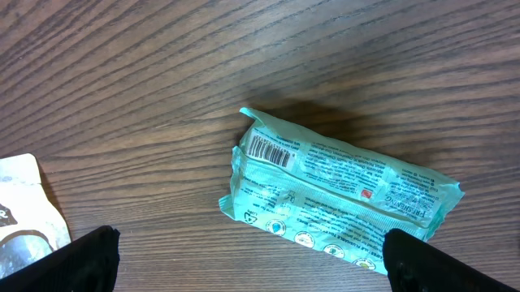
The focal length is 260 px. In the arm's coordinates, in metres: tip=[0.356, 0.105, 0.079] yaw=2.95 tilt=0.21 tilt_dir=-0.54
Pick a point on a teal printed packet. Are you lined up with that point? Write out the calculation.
Teal printed packet: pixel (323, 191)
Where the gripper would land: (278, 170)
Error right in the image ≈ 0.025 m
Error up in the image ≈ -0.008 m
Image right, in the arm's axes = (cos(yaw), sin(yaw)) = (cos(2.95), sin(2.95)) = (-0.982, 0.190)
Image up, in the arm's axes = (-sin(yaw), cos(yaw)) = (-0.190, -0.982)
Move = error right × image right + error up × image up = 0.025 × (-0.982, 0.190) + (-0.008) × (-0.190, -0.982) = (-0.023, 0.013) m
Target = tip + move = (0.356, 0.105) + (-0.023, 0.013) = (0.333, 0.118) m
Length of the move = √((-0.023)² + 0.013²) = 0.026 m
Lined up (within 0.02 m)? 0.026 ≥ 0.02, so no
